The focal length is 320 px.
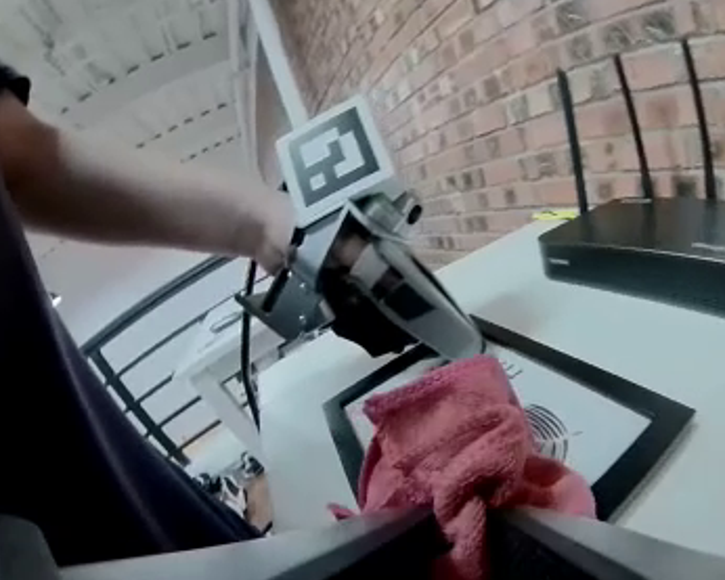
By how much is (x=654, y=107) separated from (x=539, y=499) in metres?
0.541

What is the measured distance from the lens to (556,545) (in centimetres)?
5.0

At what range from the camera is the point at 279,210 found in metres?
0.233

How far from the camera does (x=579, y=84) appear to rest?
41.1cm

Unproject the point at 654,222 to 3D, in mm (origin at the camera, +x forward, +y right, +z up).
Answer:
(213, 260, 77)

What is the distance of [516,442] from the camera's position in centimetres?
8.8

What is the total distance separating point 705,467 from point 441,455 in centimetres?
12.2

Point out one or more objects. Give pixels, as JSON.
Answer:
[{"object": "cloth", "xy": [455, 453]}]

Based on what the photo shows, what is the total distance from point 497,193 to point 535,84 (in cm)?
28.1

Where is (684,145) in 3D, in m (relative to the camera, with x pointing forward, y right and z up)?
(0.285, 0.420, 0.236)

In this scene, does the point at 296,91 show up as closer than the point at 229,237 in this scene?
No

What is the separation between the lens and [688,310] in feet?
0.500

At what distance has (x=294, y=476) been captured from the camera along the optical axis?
206 mm

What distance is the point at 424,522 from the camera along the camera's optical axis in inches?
3.18

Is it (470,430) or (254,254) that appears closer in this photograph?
(470,430)

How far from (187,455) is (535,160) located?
2.351 meters

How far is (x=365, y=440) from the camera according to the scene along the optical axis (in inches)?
7.73

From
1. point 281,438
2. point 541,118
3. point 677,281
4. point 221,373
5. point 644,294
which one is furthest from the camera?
point 221,373
